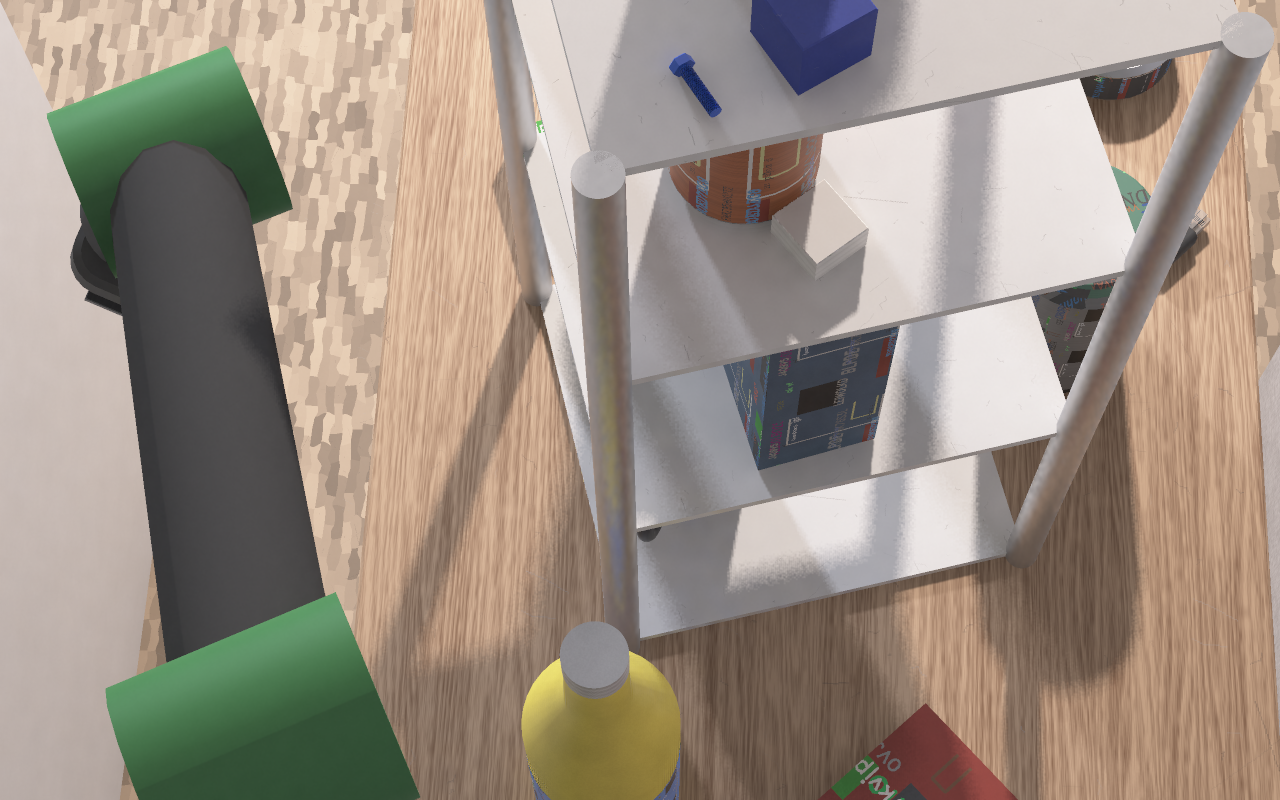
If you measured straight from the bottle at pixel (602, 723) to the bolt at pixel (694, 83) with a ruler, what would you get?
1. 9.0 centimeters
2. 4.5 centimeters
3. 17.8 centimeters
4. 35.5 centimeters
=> 4
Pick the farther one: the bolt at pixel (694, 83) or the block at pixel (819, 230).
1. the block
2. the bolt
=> 1
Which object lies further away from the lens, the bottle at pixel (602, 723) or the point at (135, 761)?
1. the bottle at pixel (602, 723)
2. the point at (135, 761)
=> 1
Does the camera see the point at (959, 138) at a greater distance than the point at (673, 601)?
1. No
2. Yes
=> 1
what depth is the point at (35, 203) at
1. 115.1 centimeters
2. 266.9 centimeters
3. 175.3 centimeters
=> 3
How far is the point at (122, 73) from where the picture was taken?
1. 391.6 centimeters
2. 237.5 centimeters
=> 2
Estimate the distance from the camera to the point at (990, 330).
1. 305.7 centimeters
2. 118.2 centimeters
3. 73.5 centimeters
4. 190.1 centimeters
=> 2
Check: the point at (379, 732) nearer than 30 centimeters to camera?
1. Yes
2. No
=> 2
